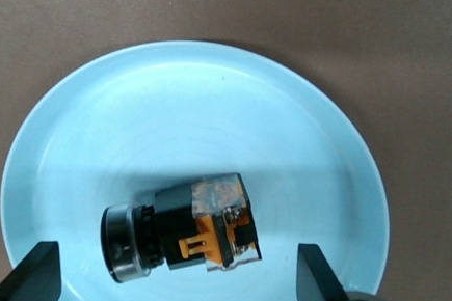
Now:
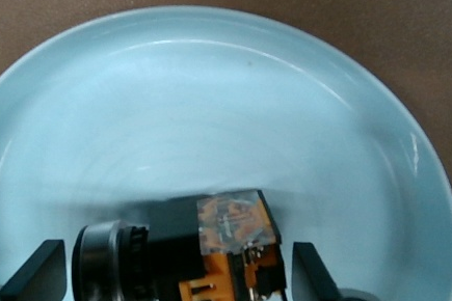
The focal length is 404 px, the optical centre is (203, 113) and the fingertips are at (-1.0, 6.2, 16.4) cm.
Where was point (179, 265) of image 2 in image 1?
[178, 227]
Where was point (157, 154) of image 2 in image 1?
[160, 149]
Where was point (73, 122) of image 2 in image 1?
[94, 130]
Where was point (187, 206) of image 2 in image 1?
[184, 188]
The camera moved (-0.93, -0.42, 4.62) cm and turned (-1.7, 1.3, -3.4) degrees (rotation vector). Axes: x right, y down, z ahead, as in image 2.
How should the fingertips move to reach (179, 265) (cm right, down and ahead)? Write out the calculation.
Same point in image 1: (178, 227)
Lens distortion: small
With the camera's turn undone = (178, 227) rotated by (1.7, -1.3, 3.4) degrees = (163, 212)
Disparity in y = 212 − 265 = -53 px
Pixels from centre = 212 − 113 = 99 px
Depth = (focal length × move down − pixels from centre × move ahead) / disparity = (404 × (-0.42) − 99 × 4.62) / (-53) = (-169.68 − 457.38) / (-53) = -627.06 / (-53) = 11.8 cm
Right of the camera = (x − centre x) × depth / focal length = (179 − 203) × 11.8 / 404 = -0.7 cm
Down from the camera = (y − centre y) × depth / focal length = (265 − 113) × 11.8 / 404 = 4.4 cm
From the fingertips = (right, down, depth) − fingertips = (-0.7, 4.4, 11.8) − (-1.0, 6.2, 16.4) = (0.3, -1.8, -4.6) cm
Between the fingers? no
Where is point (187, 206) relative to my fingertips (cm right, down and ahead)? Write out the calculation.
Same point in image 1: (184, 188)
Lens distortion: small
With the camera's turn undone = (184, 188) rotated by (1.7, -1.3, 3.4) degrees = (171, 174)
Disparity in y = 174 − 206 = -32 px
Pixels from centre = 174 − 113 = 61 px
Depth = (focal length × move down − pixels from centre × move ahead) / disparity = (404 × (-0.42) − 61 × 4.62) / (-32) = (-169.68 − 281.82) / (-32) = -451.5 / (-32) = 14.1 cm
Right of the camera = (x − centre x) × depth / focal length = (187 − 203) × 14.1 / 404 = -0.6 cm
Down from the camera = (y − centre y) × depth / focal length = (206 − 113) × 14.1 / 404 = 3.2 cm
From the fingertips = (right, down, depth) − fingertips = (-0.6, 3.2, 14.1) − (-1.0, 6.2, 16.4) = (0.4, -3.0, -2.3) cm
Between the fingers? no
